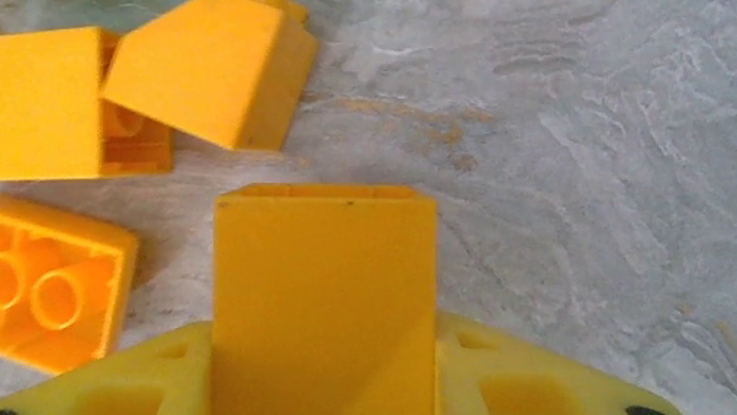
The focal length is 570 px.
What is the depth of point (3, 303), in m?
0.132
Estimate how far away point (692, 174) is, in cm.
11.8
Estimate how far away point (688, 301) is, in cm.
11.7
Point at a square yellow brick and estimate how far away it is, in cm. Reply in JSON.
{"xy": [29, 118], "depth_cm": 12.0}
